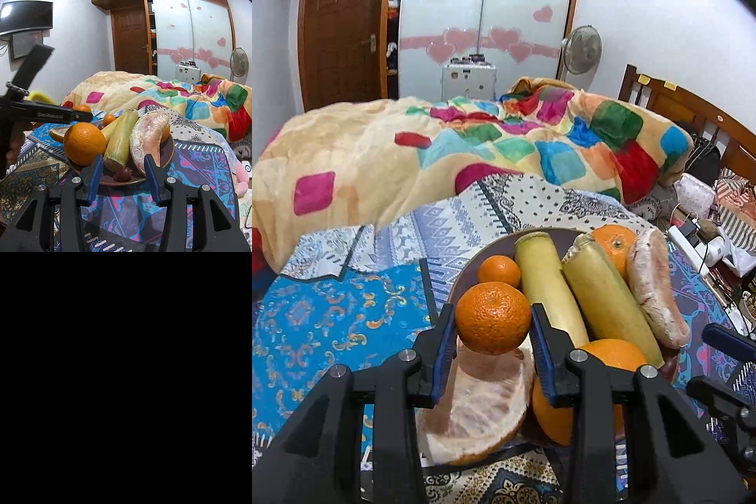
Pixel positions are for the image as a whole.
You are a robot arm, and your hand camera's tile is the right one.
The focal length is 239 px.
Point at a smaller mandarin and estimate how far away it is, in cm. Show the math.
Position in the image: (499, 270)
Edge pixels: (479, 267), (520, 273)
Apparent span = sqrt((520 - 479)**2 + (273 - 267)**2) = 41 px
Actual span ~ 3.1 cm
Depth = focal length * actual span / apparent span = 239 * 3.1 / 41 = 18.1 cm
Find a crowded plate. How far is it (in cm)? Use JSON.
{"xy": [468, 267], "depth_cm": 19.4}
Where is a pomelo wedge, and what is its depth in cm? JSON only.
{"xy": [654, 287], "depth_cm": 13.7}
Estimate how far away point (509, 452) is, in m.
0.11
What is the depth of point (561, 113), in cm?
67.5
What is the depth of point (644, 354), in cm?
11.9
